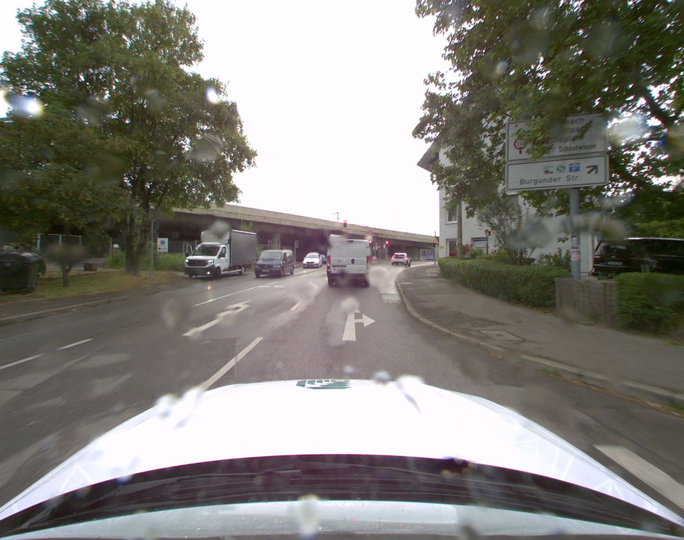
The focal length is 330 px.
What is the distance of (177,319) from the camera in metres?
8.07

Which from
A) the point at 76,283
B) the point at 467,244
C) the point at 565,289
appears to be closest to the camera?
the point at 565,289

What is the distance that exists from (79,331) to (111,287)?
8.15 meters

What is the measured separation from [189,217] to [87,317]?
116 ft

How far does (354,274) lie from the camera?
15142mm

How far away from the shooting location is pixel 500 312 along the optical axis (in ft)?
27.7

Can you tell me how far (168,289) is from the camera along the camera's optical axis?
14.1 metres

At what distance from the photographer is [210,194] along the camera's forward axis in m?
21.6

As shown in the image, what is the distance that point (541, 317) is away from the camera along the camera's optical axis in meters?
7.91

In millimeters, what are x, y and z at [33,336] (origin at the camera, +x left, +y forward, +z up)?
(6274, 6230, -1325)

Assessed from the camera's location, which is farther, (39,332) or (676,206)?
(676,206)

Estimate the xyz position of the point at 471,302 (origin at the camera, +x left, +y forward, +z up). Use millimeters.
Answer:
(-3731, 10006, -918)

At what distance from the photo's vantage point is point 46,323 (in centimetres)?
737

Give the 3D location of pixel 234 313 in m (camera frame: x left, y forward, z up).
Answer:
(2.99, 8.83, -1.18)

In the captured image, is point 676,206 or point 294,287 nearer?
point 676,206

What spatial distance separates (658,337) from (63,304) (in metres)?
14.2

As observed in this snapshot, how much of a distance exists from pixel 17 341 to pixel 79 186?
19.7 feet

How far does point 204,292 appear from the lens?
13447 millimetres

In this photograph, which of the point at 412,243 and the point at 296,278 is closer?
the point at 296,278

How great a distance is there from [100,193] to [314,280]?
1109 centimetres

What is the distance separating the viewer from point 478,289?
12270 millimetres

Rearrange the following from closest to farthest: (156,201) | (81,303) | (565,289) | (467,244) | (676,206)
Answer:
(565,289), (676,206), (81,303), (156,201), (467,244)

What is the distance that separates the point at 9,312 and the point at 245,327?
6.76 metres
